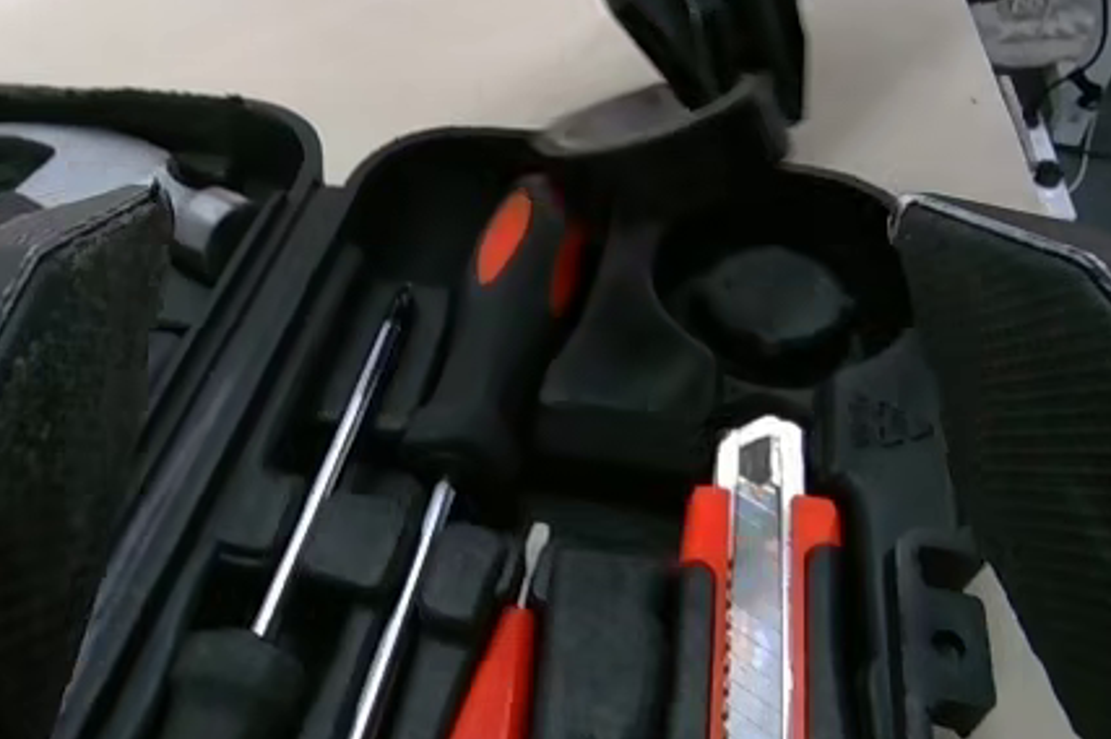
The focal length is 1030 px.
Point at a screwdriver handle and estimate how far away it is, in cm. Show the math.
Position in the image: (519, 284)
Opposite edges: (456, 317), (547, 349)
Apparent span = √((547 - 456)² + (349 - 317)²) = 96 px
True span ≈ 2.1 cm
Depth = focal length × true span / apparent span = 1030 × 2.1 / 96 = 22.5 cm
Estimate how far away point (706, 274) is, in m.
0.244
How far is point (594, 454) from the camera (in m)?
0.210
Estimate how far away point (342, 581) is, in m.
0.185
